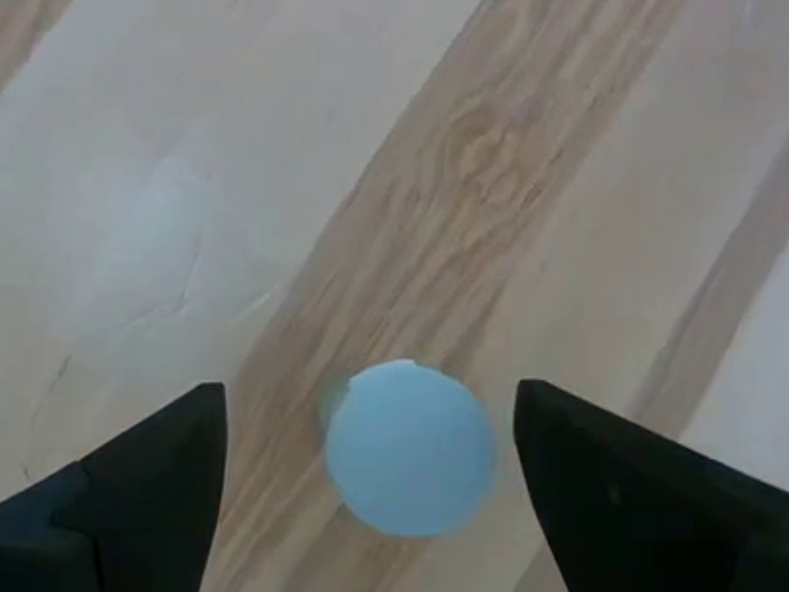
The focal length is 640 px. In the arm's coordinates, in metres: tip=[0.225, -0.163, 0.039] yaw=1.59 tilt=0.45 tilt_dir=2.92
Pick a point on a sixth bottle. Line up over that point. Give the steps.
Sixth bottle: at (412, 446)
Where the gripper would land: (378, 411)
Error right in the picture ≈ 0.006 m
Error up in the picture ≈ -0.006 m
Picture right, in the arm's axes = (cos(yaw), sin(yaw)) = (cos(1.59), sin(1.59)) = (-0.019, 1.000)
Picture up, in the arm's axes = (-sin(yaw), cos(yaw)) = (-1.000, -0.019)
Move = error right * picture right + error up * picture up = 0.006 * (-0.019, 1.000) + (-0.006) * (-1.000, -0.019) = (0.006, 0.006) m
New position = tip + move = (0.225, -0.163) + (0.006, 0.006) = (0.231, -0.157) m
Distance to move = sqrt(0.006^2 + 0.006^2) = 0.008 m
Lined up already (within 0.02 m)? 0.008 < 0.02, so yes
